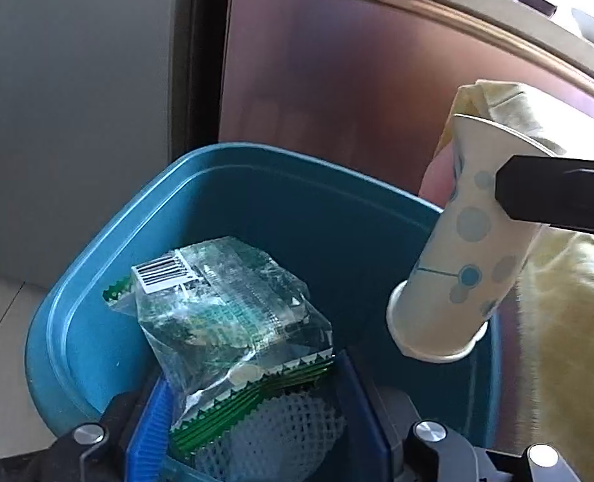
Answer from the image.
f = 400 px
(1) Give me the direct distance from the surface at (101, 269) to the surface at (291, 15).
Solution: Looks like 45 centimeters.
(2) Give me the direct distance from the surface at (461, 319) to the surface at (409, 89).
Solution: Looks like 49 centimeters.
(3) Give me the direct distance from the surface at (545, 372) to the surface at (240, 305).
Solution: Looks like 12 centimeters.
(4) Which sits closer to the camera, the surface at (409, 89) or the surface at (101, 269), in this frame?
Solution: I'd say the surface at (101, 269).
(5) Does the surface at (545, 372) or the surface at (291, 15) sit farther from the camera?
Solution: the surface at (291, 15)
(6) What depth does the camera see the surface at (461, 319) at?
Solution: Looks like 11 centimeters.
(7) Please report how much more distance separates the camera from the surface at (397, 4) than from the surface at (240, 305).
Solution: It's 32 centimeters farther away.
